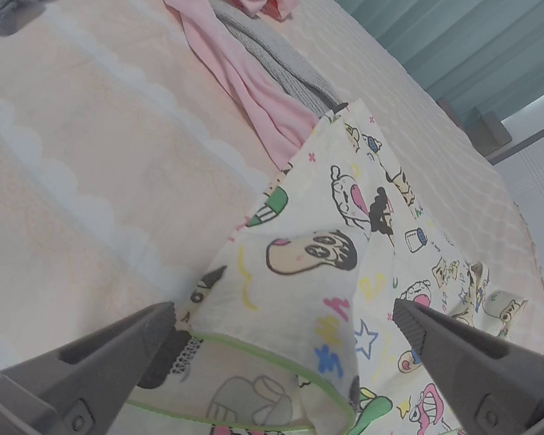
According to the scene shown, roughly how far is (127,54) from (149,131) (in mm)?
74

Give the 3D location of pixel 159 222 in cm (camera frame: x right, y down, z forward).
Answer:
(-5.5, 0.3, 10.9)

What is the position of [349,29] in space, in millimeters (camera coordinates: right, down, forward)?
(227, -555, 535)

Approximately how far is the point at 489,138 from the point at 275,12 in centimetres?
140.3

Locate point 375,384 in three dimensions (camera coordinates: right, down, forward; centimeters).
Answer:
(6.5, 11.1, 12.7)

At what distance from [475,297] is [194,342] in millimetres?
368

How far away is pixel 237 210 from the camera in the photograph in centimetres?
13.3

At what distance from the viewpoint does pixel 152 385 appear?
8.2cm

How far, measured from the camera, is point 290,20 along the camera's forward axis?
30.8 centimetres

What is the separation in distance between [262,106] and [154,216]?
110 millimetres

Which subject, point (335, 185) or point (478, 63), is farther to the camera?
point (478, 63)

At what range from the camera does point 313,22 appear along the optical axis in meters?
0.37

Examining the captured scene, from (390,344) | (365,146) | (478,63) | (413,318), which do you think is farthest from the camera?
(478,63)

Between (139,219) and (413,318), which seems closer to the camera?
(413,318)

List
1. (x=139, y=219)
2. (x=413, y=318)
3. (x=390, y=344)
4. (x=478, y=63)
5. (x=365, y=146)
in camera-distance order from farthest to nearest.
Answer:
(x=478, y=63)
(x=365, y=146)
(x=390, y=344)
(x=139, y=219)
(x=413, y=318)

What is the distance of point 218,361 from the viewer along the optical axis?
9.5 centimetres

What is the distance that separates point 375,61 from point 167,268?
0.69 m

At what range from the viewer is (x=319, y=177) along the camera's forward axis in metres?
0.16

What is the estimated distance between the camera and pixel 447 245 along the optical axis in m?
0.26

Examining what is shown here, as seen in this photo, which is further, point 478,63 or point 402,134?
point 478,63

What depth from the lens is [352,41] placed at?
1.578 feet

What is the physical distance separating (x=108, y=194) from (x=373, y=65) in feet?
2.06

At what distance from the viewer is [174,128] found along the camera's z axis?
0.13m
